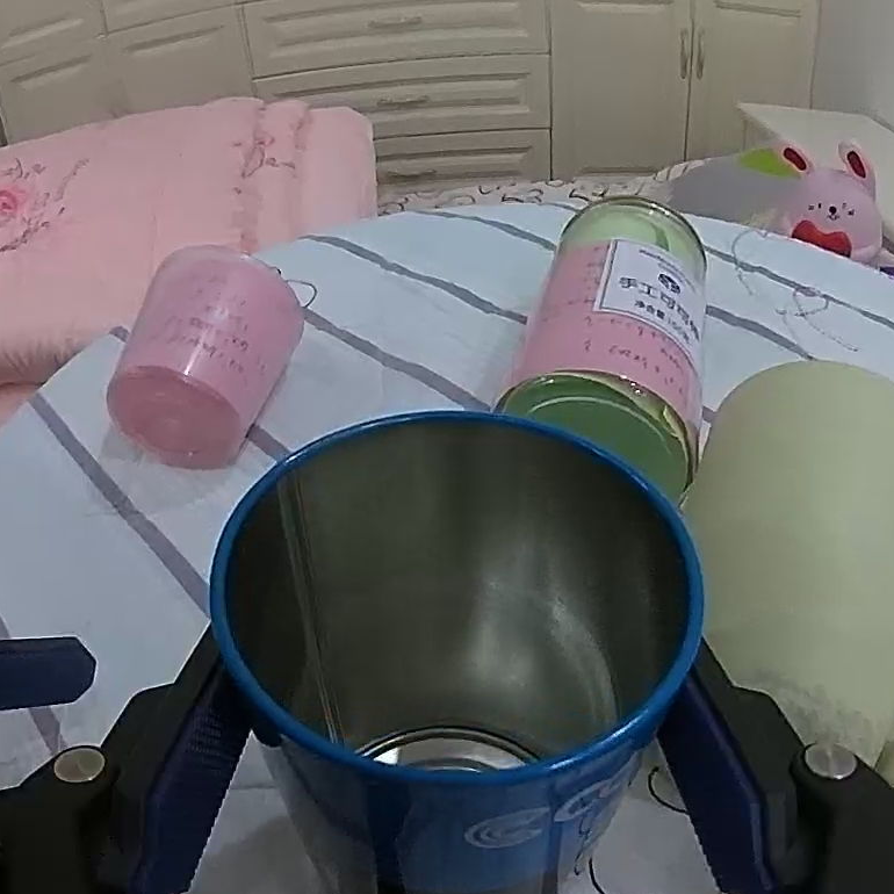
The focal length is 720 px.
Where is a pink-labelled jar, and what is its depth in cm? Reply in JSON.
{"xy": [214, 336], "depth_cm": 25.1}
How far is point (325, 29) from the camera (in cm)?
161.0
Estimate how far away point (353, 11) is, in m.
1.58
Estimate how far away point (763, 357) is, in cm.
30.1
